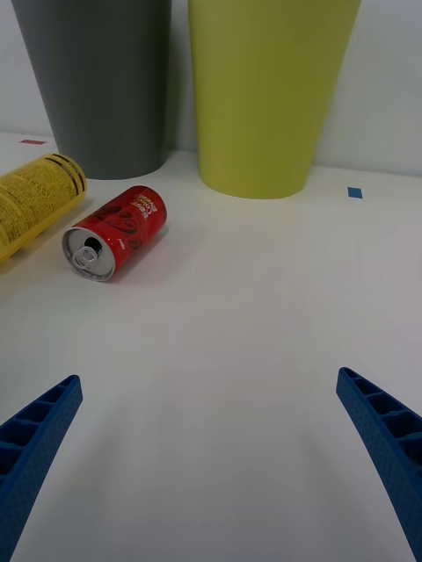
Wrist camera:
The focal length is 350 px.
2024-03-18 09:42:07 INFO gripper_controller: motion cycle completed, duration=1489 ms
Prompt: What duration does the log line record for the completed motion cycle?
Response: The log line records a duration of 1489 ms.

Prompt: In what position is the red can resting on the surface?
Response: Lying on its side

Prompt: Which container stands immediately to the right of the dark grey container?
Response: A yellow-green container stands immediately to the right of the dark grey one.

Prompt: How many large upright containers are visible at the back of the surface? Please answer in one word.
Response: Two

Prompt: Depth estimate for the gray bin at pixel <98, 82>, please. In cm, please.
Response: about 40.9 centimeters

